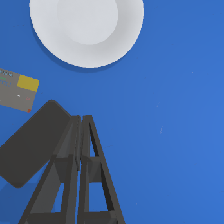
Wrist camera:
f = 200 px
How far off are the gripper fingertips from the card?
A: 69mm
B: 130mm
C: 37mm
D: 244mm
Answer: D
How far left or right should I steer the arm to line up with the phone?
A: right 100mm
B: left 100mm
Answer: B
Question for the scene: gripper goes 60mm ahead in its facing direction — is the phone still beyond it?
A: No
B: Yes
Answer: B
